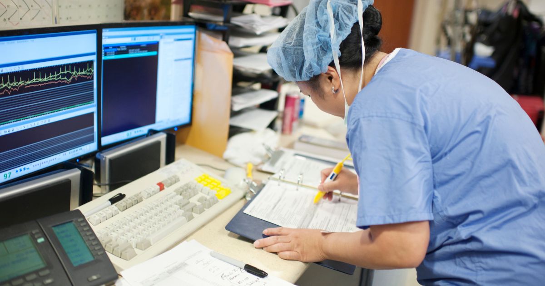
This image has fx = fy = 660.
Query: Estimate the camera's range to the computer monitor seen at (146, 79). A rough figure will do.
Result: Along the camera's viewing axis, the computer monitor seen at (146, 79) is 1.7 metres out.
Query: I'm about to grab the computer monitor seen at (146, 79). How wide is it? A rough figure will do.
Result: In reality, the computer monitor seen at (146, 79) is 0.3 metres wide.
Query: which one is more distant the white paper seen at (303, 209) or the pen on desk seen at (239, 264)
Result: Of the white paper seen at (303, 209) and the pen on desk seen at (239, 264), the more remote from the camera is the white paper.
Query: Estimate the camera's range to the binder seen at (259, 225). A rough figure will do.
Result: The range from the camera to the binder seen at (259, 225) is 1.5 metres.
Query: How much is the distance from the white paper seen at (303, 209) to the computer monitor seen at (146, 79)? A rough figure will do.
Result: The computer monitor seen at (146, 79) lies at a distance from the white paper seen at (303, 209) of about 0.5 metres.
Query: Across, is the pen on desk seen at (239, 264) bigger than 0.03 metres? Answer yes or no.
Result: no
